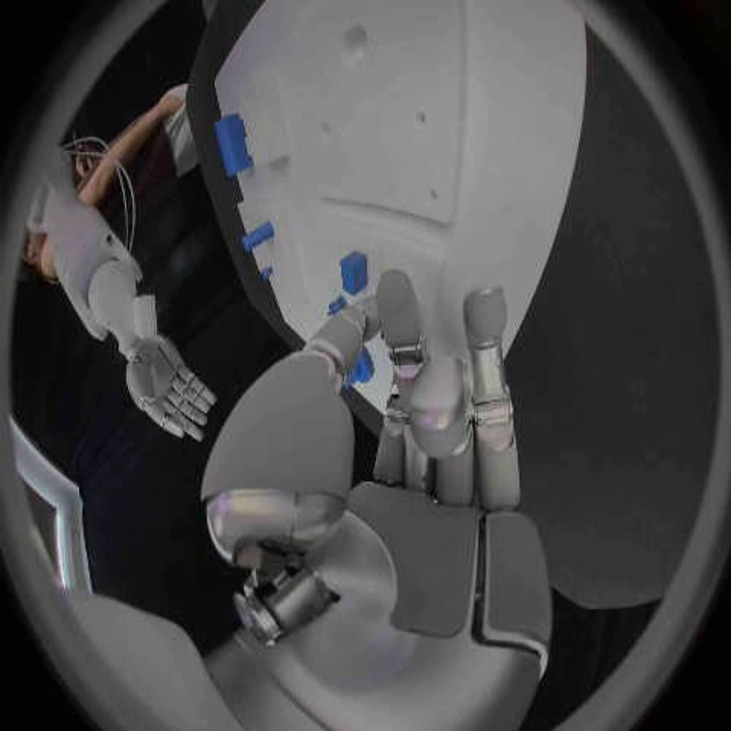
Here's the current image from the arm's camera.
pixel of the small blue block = <355, 273>
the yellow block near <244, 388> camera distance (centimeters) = Yellow block not visible
